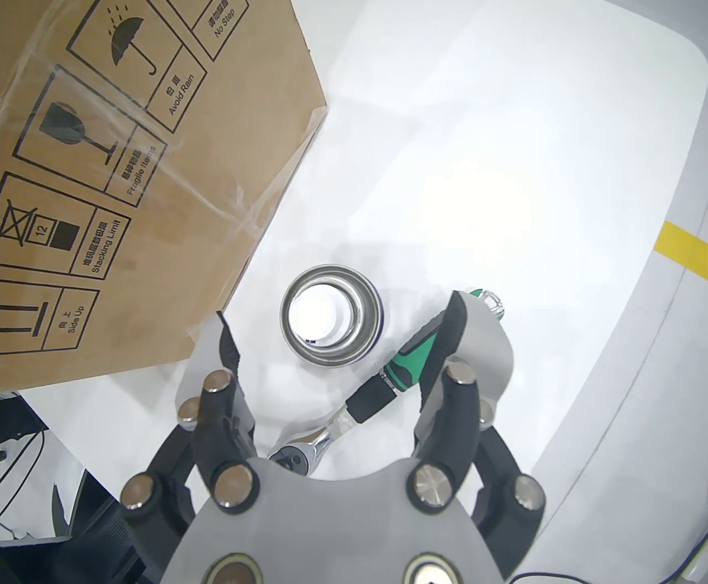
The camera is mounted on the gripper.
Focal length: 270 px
i need the depth for the surface at [272, 112]
A rough figure will do.
approximately 0.17 m
What's the 3D distance the surface at [307, 16] to the surface at [183, 176]? A rough figure will do.
approximately 0.22 m
Tell me the distance between the surface at [311, 438] and the surface at [265, 294]. A rough figure will do.
approximately 0.11 m
Which has the lower depth value, the surface at [265, 294] or the surface at [183, 176]?
the surface at [183, 176]
Tell me how far into the scene the surface at [307, 16] sits, measured from the camera. A rough figure will do.
approximately 0.22 m
